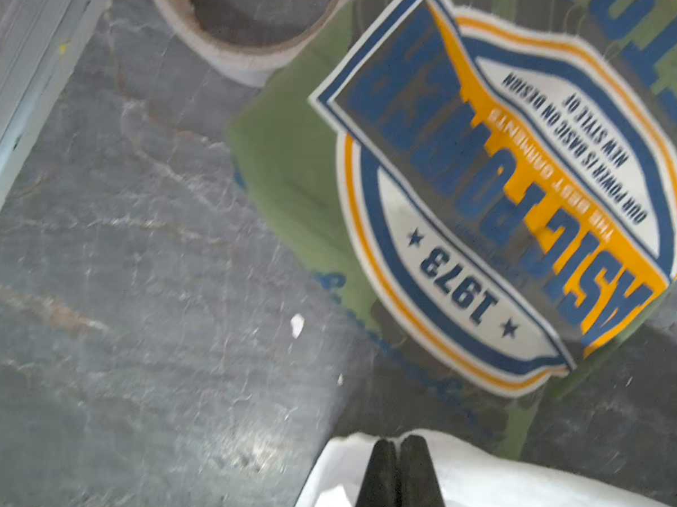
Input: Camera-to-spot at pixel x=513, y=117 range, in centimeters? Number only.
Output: 14.2
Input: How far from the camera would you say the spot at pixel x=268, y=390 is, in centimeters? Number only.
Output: 20.0
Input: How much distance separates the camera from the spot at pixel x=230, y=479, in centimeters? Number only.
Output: 20.5
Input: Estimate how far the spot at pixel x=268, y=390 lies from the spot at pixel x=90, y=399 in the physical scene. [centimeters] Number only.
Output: 8.7
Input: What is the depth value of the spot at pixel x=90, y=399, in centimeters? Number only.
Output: 21.1
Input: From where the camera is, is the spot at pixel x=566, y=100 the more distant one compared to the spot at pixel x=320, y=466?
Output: no
